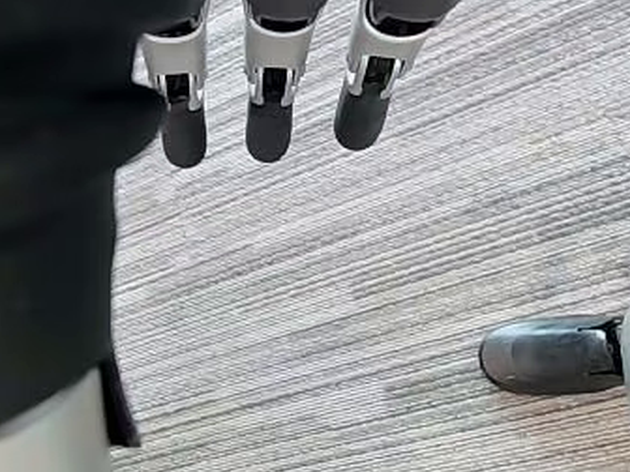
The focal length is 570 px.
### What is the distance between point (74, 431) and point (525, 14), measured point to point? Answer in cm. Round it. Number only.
64

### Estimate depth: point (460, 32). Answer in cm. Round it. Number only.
61

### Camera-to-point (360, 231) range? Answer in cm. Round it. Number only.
62

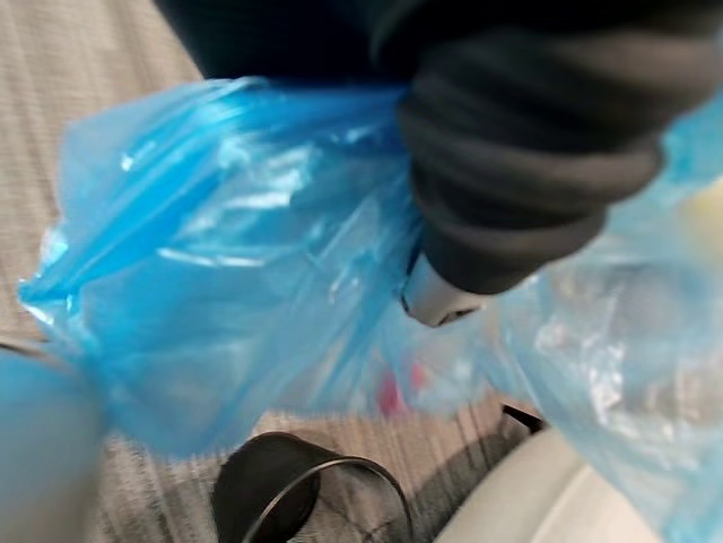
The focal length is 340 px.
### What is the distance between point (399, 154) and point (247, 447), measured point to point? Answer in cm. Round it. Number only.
58

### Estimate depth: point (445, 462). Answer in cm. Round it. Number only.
82

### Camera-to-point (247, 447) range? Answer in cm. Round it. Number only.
54

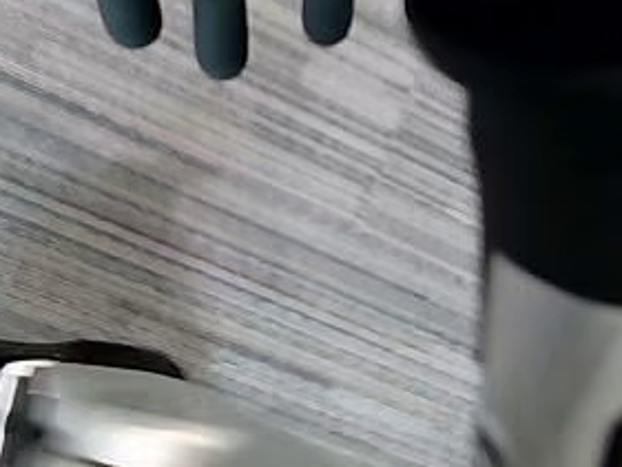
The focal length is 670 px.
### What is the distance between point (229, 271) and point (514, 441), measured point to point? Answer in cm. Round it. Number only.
50

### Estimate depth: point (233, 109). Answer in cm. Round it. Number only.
58

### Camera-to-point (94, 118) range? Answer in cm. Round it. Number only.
54

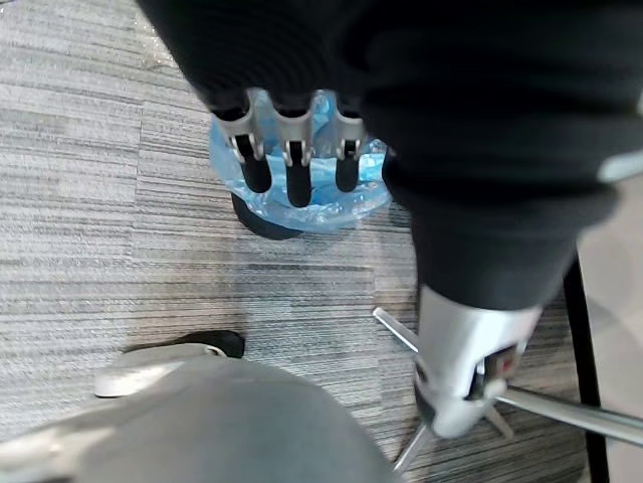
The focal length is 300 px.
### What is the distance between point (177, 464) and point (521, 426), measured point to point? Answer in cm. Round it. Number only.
89

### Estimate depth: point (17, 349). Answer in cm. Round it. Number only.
43

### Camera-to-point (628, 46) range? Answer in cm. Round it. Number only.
4

